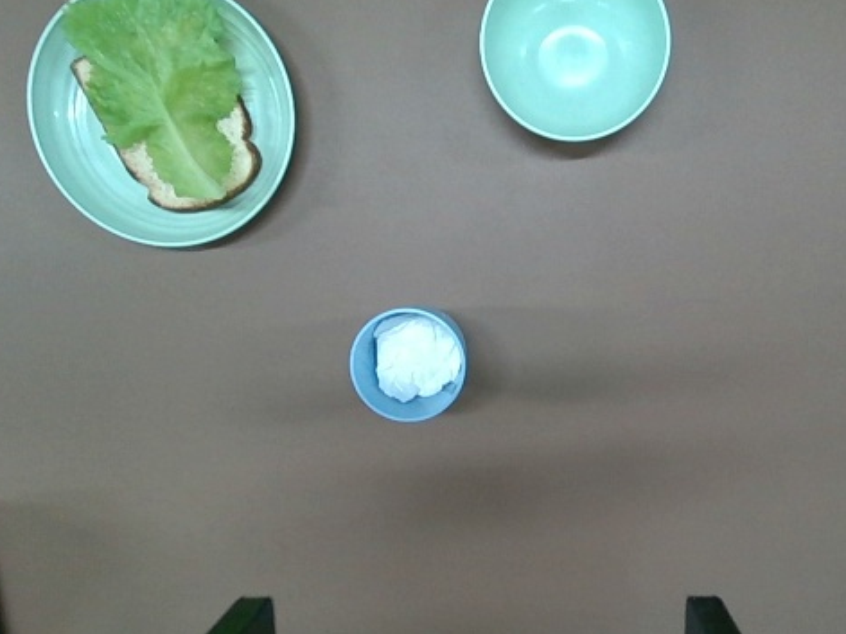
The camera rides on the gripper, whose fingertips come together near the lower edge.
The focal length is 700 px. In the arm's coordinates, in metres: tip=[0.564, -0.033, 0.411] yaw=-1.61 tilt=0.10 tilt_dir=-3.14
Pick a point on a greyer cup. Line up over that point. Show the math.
Greyer cup: pixel (410, 367)
Spot straight below the gripper: (511, 330)
Offset right in the picture ≈ -0.077 m
Offset up in the picture ≈ -0.019 m
Picture right, in the arm's axes = (cos(yaw), sin(yaw)) = (cos(-1.61), sin(-1.61)) = (-0.039, -0.999)
Picture up, in the arm's axes = (-sin(yaw), cos(yaw)) = (0.999, -0.039)
Move = offset right × picture right + offset up × picture up = -0.077 × (-0.039, -0.999) + (-0.019) × (0.999, -0.039) = (-0.016, 0.078) m
Goal = tip + move = (0.564, -0.033) + (-0.016, 0.078) = (0.548, 0.045) m
Distance to move = √((-0.016)² + 0.078²) = 0.080 m
Lined up before moving (within 0.02 m)? 0.080 ≥ 0.02, so no
